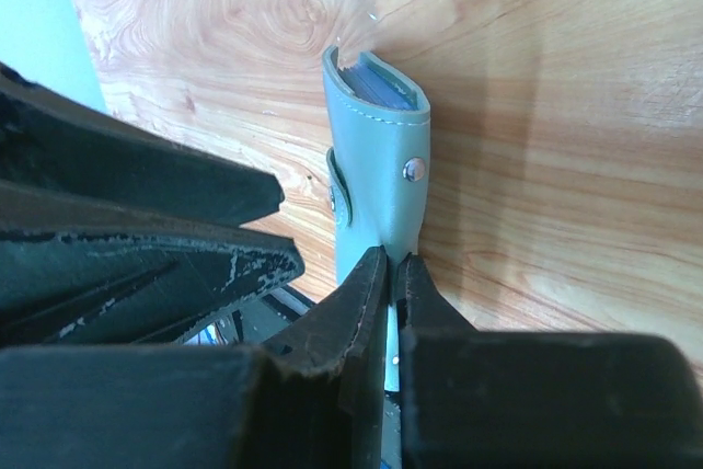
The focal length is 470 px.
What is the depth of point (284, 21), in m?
0.218
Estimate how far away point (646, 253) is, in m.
0.121
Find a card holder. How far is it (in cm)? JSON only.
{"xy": [380, 150], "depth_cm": 12.7}
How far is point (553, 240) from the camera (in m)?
0.142
